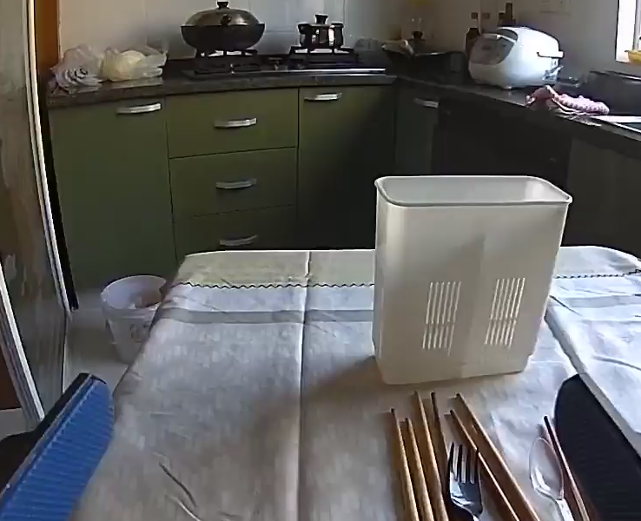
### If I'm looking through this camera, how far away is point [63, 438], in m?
0.088 m, roughly.

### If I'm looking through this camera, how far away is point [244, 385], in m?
0.426 m, roughly.

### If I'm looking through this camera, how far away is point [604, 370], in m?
0.428 m, roughly.

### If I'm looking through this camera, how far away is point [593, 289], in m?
0.567 m, roughly.

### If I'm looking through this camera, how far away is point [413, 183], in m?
0.409 m, roughly.

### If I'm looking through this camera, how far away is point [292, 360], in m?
0.457 m, roughly.

